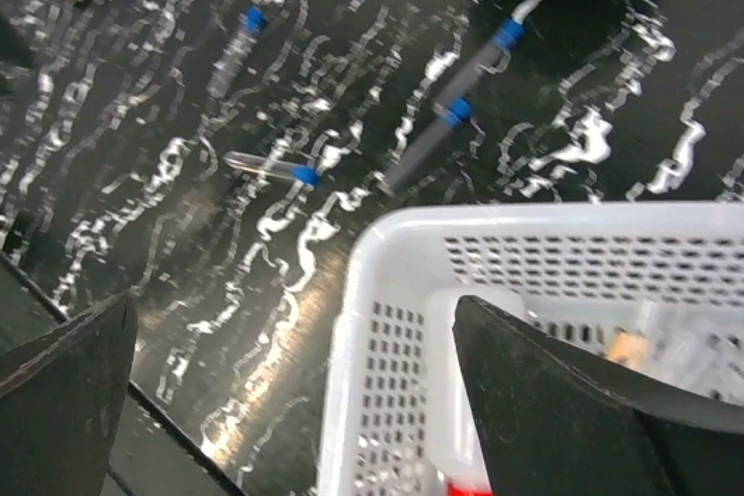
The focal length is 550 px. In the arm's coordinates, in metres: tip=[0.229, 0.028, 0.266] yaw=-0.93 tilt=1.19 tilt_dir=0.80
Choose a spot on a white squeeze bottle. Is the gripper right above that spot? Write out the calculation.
White squeeze bottle: at (452, 439)
Spot straight below the gripper: (435, 362)
Gap right in the image ≈ 0.010 m
Gap up in the image ≈ -0.045 m
Image right, in the arm's axes = (cos(yaw), sin(yaw)) = (cos(-0.93), sin(-0.93)) = (0.598, -0.802)
Image up, in the arm's axes = (-sin(yaw), cos(yaw)) = (0.802, 0.598)
Move = gap right × image right + gap up × image up = 0.010 × (0.598, -0.802) + (-0.045) × (0.802, 0.598) = (-0.030, -0.035) m
New position = tip + move = (0.229, 0.028) + (-0.030, -0.035) = (0.199, -0.007) m
Distance to move = √((-0.030)² + (-0.035)²) = 0.046 m
Lined up (within 0.02 m)? 0.046 ≥ 0.02, so no
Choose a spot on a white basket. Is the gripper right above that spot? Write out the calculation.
White basket: at (583, 260)
Spot straight below the gripper: (435, 362)
Gap right in the image ≈ 0.089 m
Gap up in the image ≈ 0.048 m
Image right, in the arm's axes = (cos(yaw), sin(yaw)) = (cos(-0.93), sin(-0.93)) = (0.598, -0.802)
Image up, in the arm's axes = (-sin(yaw), cos(yaw)) = (0.802, 0.598)
Move = gap right × image right + gap up × image up = 0.089 × (0.598, -0.802) + 0.048 × (0.802, 0.598) = (0.092, -0.043) m
New position = tip + move = (0.229, 0.028) + (0.092, -0.043) = (0.321, -0.015) m
Distance to move = √(0.092² + (-0.043)²) = 0.102 m
Lined up (within 0.02 m)? 0.102 ≥ 0.02, so no
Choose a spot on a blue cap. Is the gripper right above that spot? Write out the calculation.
Blue cap: at (302, 174)
Spot straight below the gripper: (435, 362)
Gap right in the image ≈ -0.097 m
Gap up in the image ≈ 0.152 m
Image right, in the arm's axes = (cos(yaw), sin(yaw)) = (cos(-0.93), sin(-0.93)) = (0.598, -0.802)
Image up, in the arm's axes = (-sin(yaw), cos(yaw)) = (0.802, 0.598)
Move = gap right × image right + gap up × image up = -0.097 × (0.598, -0.802) + 0.152 × (0.802, 0.598) = (0.064, 0.169) m
New position = tip + move = (0.229, 0.028) + (0.064, 0.169) = (0.293, 0.197) m
Distance to move = √(0.064² + 0.169²) = 0.181 m
Lined up (within 0.02 m)? 0.181 ≥ 0.02, so no
